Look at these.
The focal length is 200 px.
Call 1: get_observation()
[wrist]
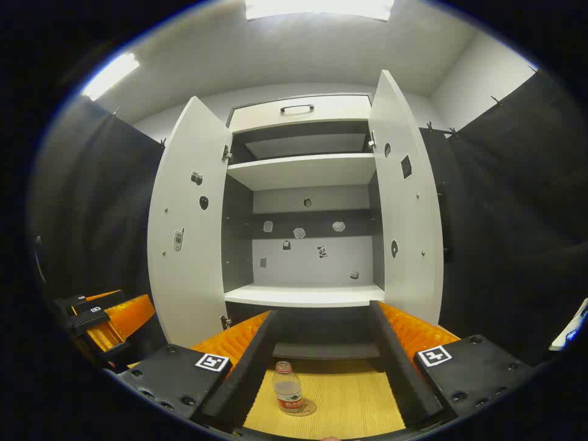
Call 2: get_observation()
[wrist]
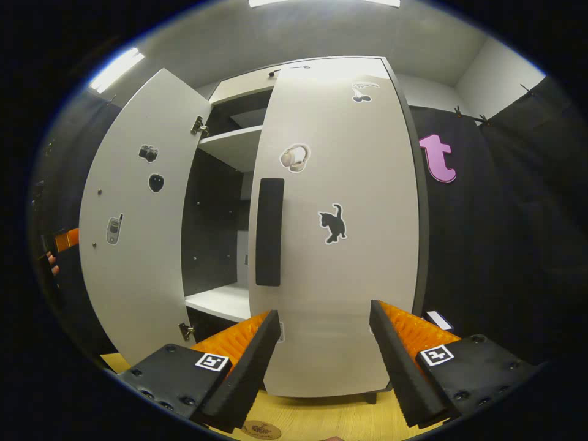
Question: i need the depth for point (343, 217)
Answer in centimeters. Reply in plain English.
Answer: Around 28.0 cm.

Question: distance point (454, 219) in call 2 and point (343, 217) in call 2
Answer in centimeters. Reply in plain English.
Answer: roughly 69.3 cm

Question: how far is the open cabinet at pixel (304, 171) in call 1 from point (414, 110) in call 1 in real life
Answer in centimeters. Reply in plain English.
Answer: ~185.7 cm

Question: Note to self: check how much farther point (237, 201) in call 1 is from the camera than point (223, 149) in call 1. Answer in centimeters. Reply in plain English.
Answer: Roughly 14.5 cm farther from the camera.

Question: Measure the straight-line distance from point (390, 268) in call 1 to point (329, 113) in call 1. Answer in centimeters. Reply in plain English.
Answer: Around 57.6 cm, point to point.

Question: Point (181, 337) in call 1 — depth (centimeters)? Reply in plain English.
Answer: Somewhere near 30.0 cm.

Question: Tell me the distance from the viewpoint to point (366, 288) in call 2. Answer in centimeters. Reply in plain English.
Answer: Its depth is about 25.7 cm.

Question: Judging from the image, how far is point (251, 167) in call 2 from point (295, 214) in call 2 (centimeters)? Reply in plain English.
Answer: About 45.3 cm apart.

